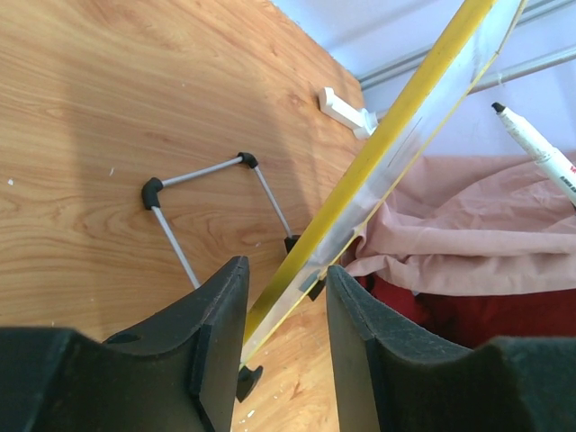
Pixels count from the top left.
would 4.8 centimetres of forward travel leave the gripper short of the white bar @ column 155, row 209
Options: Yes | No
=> Yes
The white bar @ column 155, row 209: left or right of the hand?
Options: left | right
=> left
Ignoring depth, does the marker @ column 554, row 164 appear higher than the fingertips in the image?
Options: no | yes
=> yes
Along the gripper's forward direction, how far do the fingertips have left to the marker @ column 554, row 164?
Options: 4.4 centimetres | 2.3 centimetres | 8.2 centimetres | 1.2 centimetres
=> 4.4 centimetres
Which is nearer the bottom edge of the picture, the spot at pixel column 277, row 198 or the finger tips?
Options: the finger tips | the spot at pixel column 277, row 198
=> the finger tips
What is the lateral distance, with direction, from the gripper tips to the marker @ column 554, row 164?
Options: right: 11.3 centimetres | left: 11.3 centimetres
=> right: 11.3 centimetres
